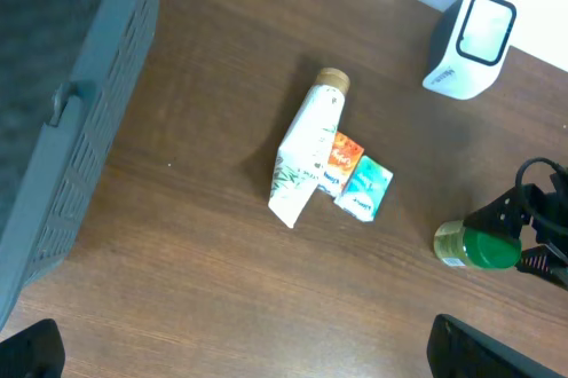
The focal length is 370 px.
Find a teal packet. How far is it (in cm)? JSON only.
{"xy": [360, 198], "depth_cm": 48.8}
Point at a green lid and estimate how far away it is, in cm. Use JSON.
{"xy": [492, 252], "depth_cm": 43.6}
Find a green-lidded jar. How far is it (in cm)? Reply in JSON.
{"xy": [467, 247], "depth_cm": 45.9}
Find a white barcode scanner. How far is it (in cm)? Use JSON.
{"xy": [470, 39], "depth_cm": 51.1}
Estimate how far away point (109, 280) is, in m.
0.438
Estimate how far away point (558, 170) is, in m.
0.441
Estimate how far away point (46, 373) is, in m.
0.089
